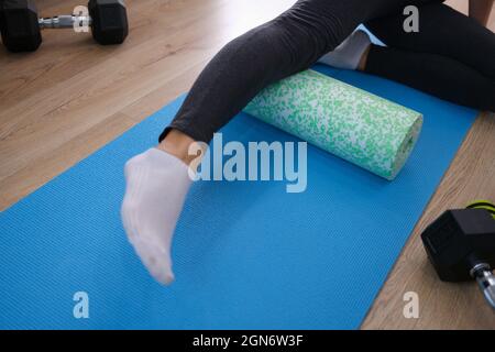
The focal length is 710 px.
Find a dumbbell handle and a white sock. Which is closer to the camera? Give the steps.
Dumbbell handle: at (63, 21), depth ~ 176.6 cm
White sock: at (154, 208), depth ~ 117.4 cm
Comparison: 117.4 < 176.6
Closer to the camera: white sock
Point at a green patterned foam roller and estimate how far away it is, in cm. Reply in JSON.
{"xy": [341, 120], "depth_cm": 138.4}
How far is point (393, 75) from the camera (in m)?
1.66
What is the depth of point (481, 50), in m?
1.53
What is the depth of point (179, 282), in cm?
123.0
